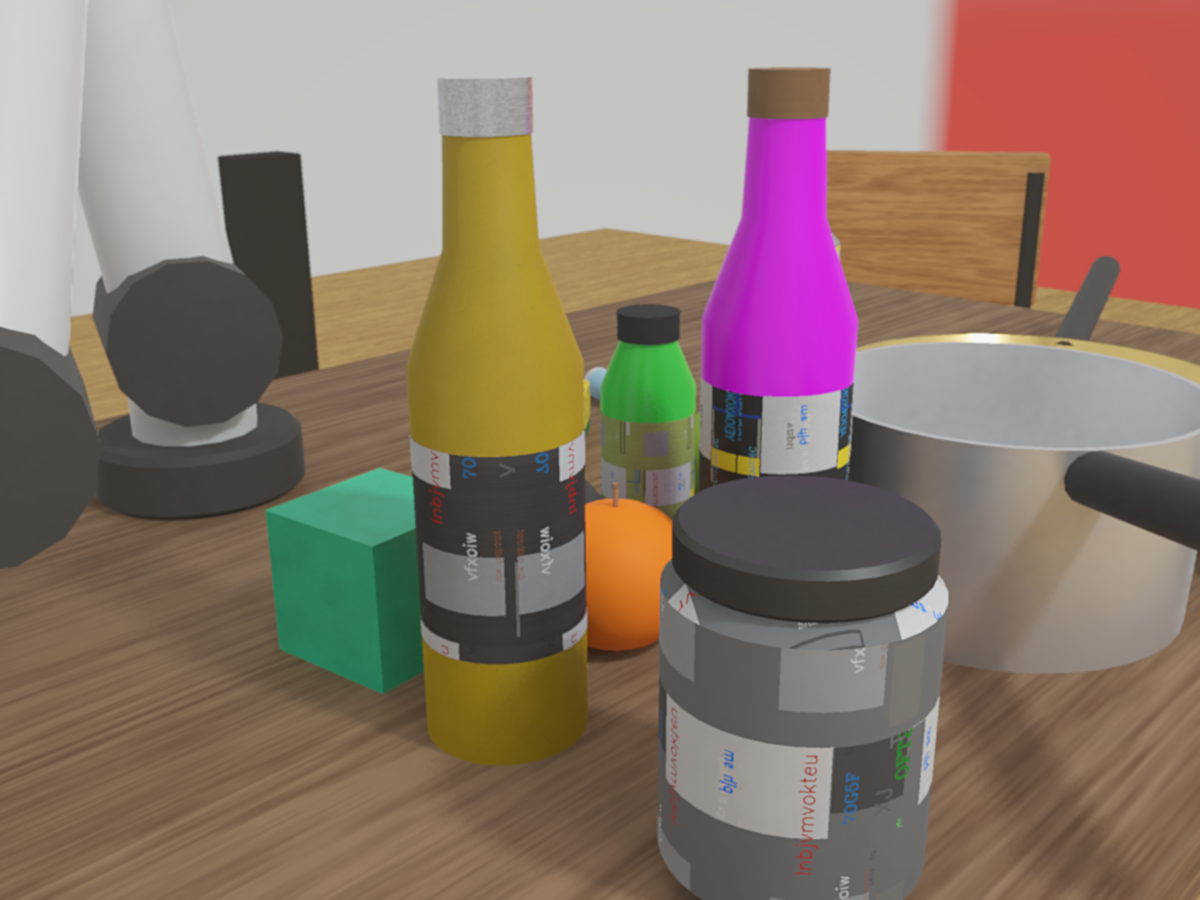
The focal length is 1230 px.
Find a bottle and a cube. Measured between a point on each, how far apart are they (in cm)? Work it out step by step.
Bottle: at (497, 451), depth ≈ 39.5 cm
Cube: at (350, 579), depth ≈ 47.3 cm
Difference in the image plane ≈ 8.0 cm
Depth difference = 47.3 − 39.5 = 7.8 cm
Total distance = √(difference in the image plane² + depth difference²) = √(8.0² + 7.8²) = 11.2 cm
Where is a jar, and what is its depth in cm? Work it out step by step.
Position in the image: (798, 690)
Opposite edges: (659, 687), (939, 689)
Size in pixels = √((939 − 659)² + (689 − 687)²) = 280 px
Actual size ≈ 7.8 cm
Depth = focal length × actual size / size in pixels = 1230 × 7.8 / 280 = 34.3 cm
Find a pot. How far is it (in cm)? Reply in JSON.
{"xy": [1040, 504], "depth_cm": 46.7}
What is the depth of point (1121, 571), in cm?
48.0
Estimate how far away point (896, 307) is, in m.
1.139
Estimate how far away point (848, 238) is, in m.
2.132
